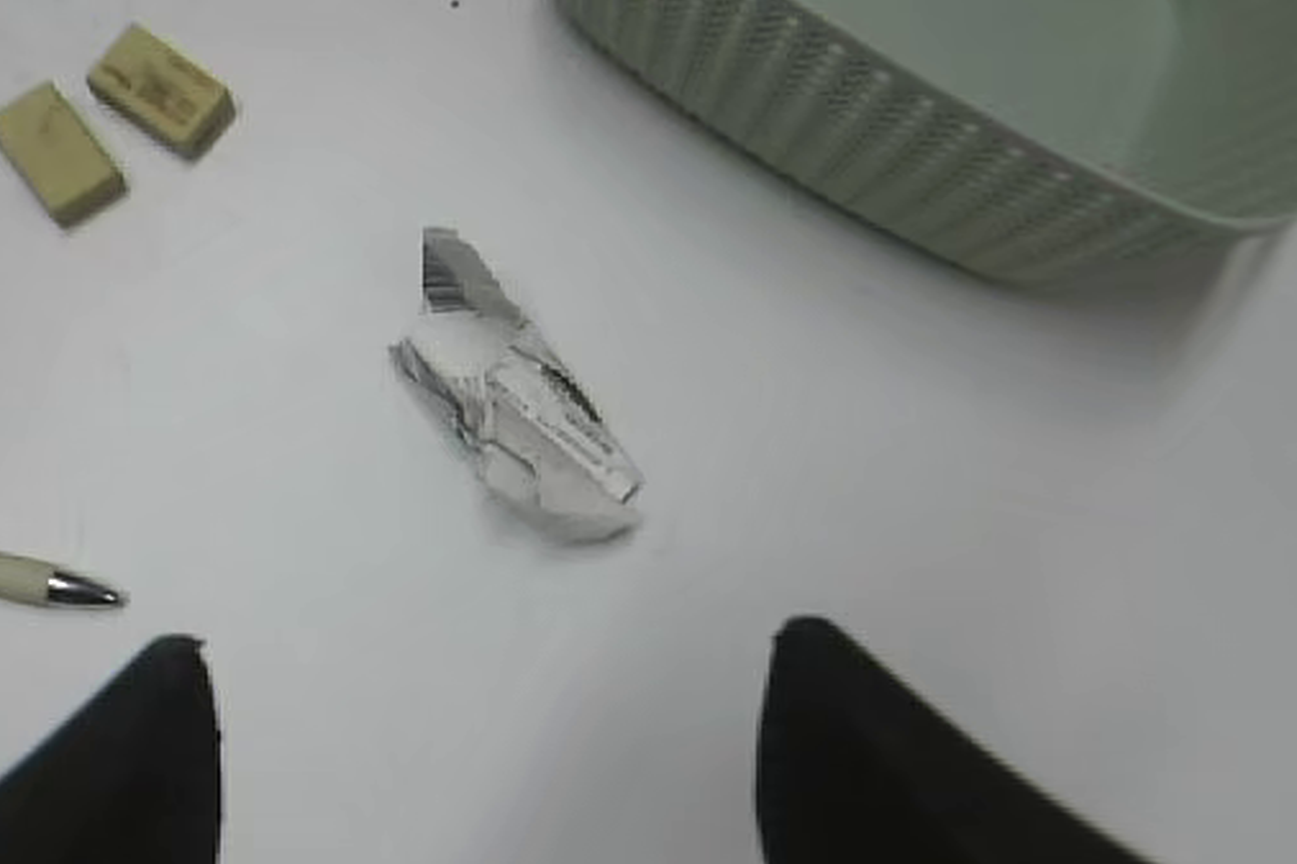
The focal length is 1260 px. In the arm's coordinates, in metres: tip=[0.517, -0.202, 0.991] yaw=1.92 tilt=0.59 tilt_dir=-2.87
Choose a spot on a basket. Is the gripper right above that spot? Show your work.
Basket: pixel (911, 108)
Where the gripper would land: (435, 686)
Error right in the picture: about 0.104 m
Error up in the picture: about 0.127 m
Picture right, in the arm's axes = (cos(yaw), sin(yaw)) = (cos(1.92), sin(1.92)) = (-0.342, 0.940)
Picture up, in the arm's axes = (-sin(yaw), cos(yaw)) = (-0.940, -0.342)
Move = error right * picture right + error up * picture up = 0.104 * (-0.342, 0.940) + 0.127 * (-0.940, -0.342) = (-0.155, 0.054) m
Goal = tip + move = (0.517, -0.202) + (-0.155, 0.054) = (0.362, -0.148) m
Distance to move = sqrt((-0.155)^2 + 0.054^2) = 0.164 m
Lined up (within 0.02 m)? 0.164 >= 0.02, so no
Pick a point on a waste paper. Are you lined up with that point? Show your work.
Waste paper: pixel (516, 416)
Where the gripper would land: (435, 686)
Error right in the picture: about 0.022 m
Error up in the picture: about 0.072 m
Picture right, in the arm's axes = (cos(yaw), sin(yaw)) = (cos(1.92), sin(1.92)) = (-0.342, 0.940)
Picture up, in the arm's axes = (-sin(yaw), cos(yaw)) = (-0.940, -0.342)
Move = error right * picture right + error up * picture up = 0.022 * (-0.342, 0.940) + 0.072 * (-0.940, -0.342) = (-0.075, -0.004) m
Goal = tip + move = (0.517, -0.202) + (-0.075, -0.004) = (0.442, -0.206) m
Distance to move = sqrt((-0.075)^2 + (-0.004)^2) = 0.075 m
Lined up (within 0.02 m)? 0.075 >= 0.02, so no
